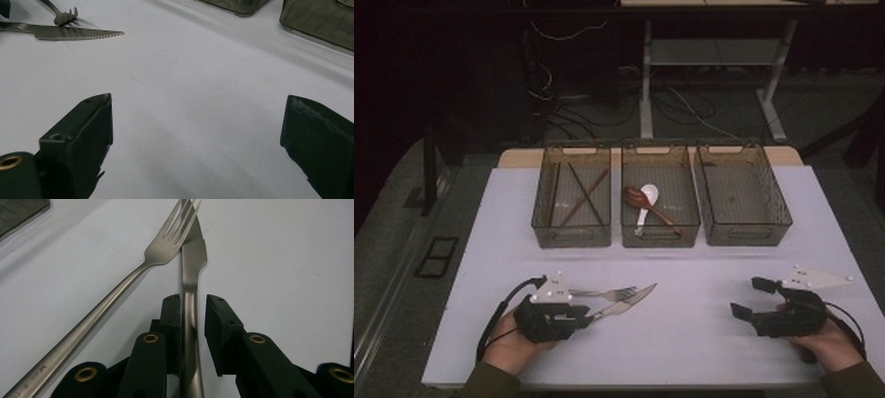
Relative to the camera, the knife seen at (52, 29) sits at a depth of 24.7 cm.
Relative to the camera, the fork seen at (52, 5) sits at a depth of 28.5 cm.
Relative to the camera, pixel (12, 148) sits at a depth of 15.8 cm.
